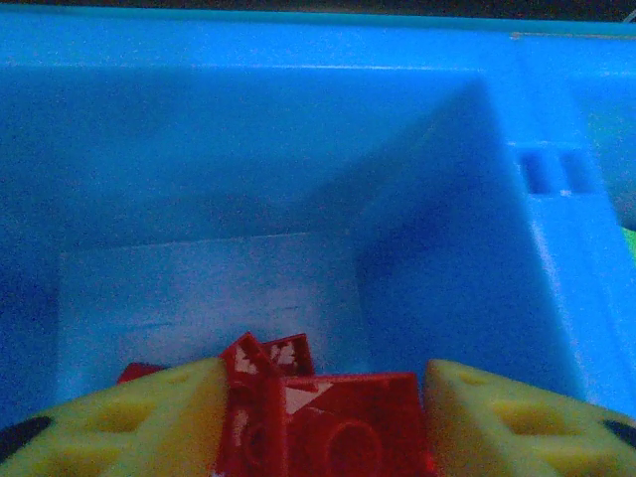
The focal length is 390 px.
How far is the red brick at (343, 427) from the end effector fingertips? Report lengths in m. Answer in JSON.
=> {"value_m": 0.013}
